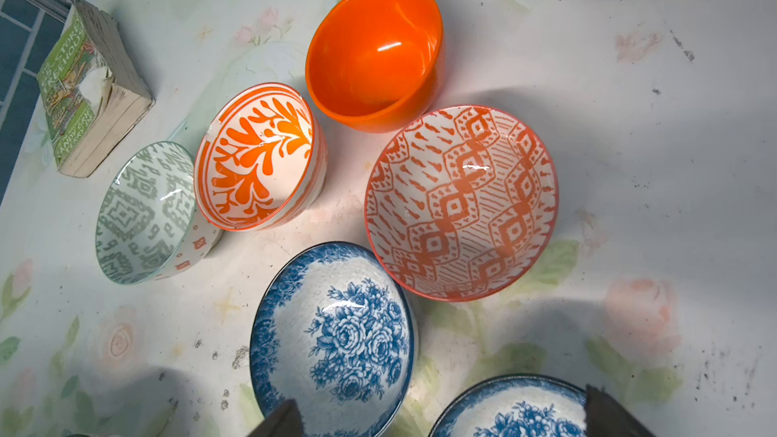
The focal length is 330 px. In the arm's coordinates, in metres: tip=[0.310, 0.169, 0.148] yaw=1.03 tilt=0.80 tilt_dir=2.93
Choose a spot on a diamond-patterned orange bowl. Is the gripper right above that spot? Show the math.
Diamond-patterned orange bowl: pixel (462, 186)
Where the gripper would land: (501, 360)
Offset right in the image ~ -0.021 m
Offset up in the image ~ 0.115 m
Image right, in the arm's axes = (cos(yaw), sin(yaw)) = (cos(1.03), sin(1.03)) = (0.515, 0.857)
Image up, in the arm's axes = (-sin(yaw), cos(yaw)) = (-0.857, 0.515)
Move = offset right * image right + offset up * image up = -0.021 * (0.515, 0.857) + 0.115 * (-0.857, 0.515) = (-0.109, 0.041) m
New position = tip + move = (0.310, 0.169) + (-0.109, 0.041) = (0.201, 0.210) m
Length of the move = sqrt((-0.109)**2 + 0.041**2) = 0.116 m
Lined up (within 0.02 m)? 0.116 >= 0.02, so no
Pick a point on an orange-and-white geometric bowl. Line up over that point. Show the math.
Orange-and-white geometric bowl: pixel (262, 161)
Where the gripper would land: (501, 360)
Offset right in the image ~ -0.200 m
Offset up in the image ~ 0.151 m
Image right, in the arm's axes = (cos(yaw), sin(yaw)) = (cos(1.03), sin(1.03)) = (0.515, 0.857)
Image up, in the arm's axes = (-sin(yaw), cos(yaw)) = (-0.857, 0.515)
Move = offset right * image right + offset up * image up = -0.200 * (0.515, 0.857) + 0.151 * (-0.857, 0.515) = (-0.232, -0.094) m
New position = tip + move = (0.310, 0.169) + (-0.232, -0.094) = (0.078, 0.075) m
Length of the move = sqrt((-0.232)**2 + (-0.094)**2) = 0.250 m
Already lined up (within 0.02 m)? 0.250 >= 0.02, so no
